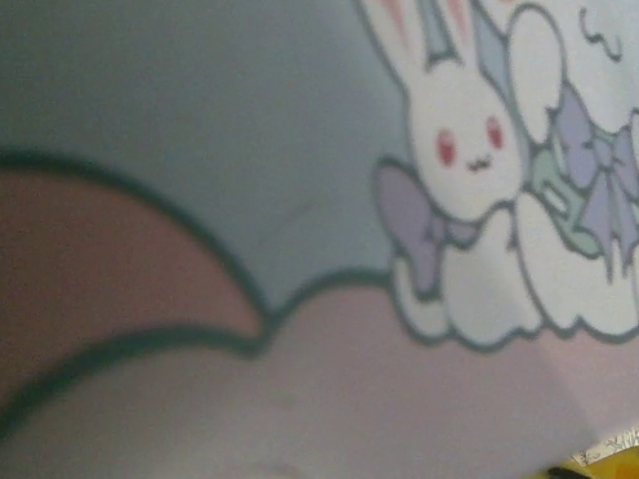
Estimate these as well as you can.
(1) What is the depth value of pixel (450,103), in centimeters?
Solution: 3.3
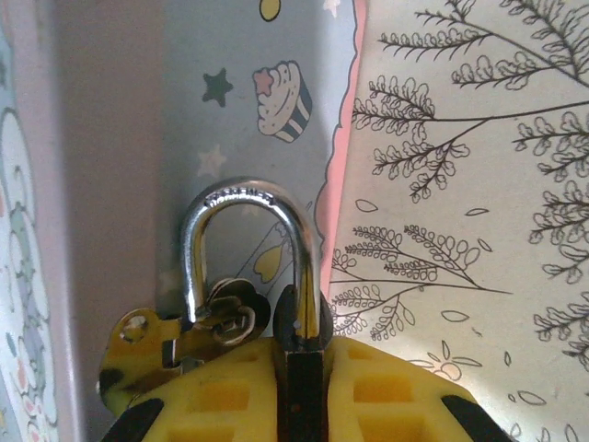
(2) What is the depth value of pixel (540,33), in centimeters?
Solution: 7.1
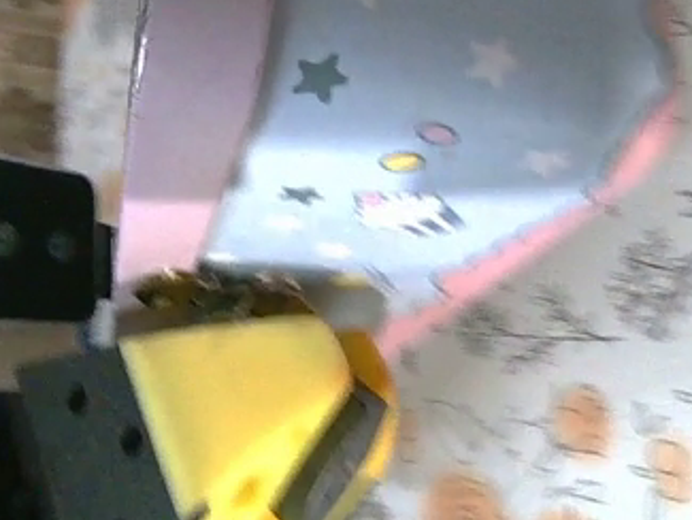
(3) What is the depth value of pixel (684,320), in centimeters?
Solution: 18.5
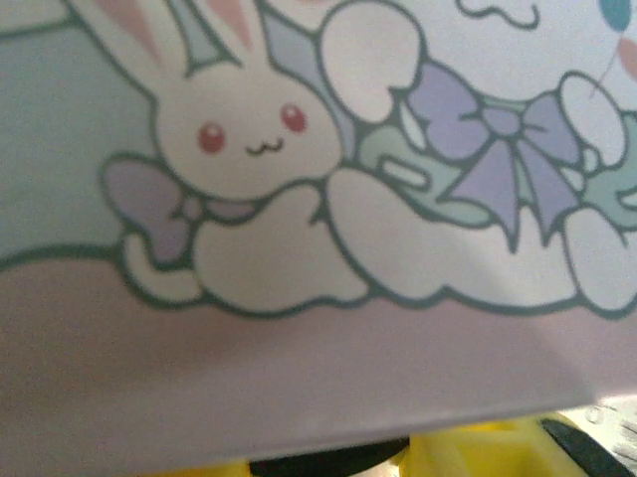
(4) What is the depth value of pixel (593,444), in centimeters?
Solution: 5.6
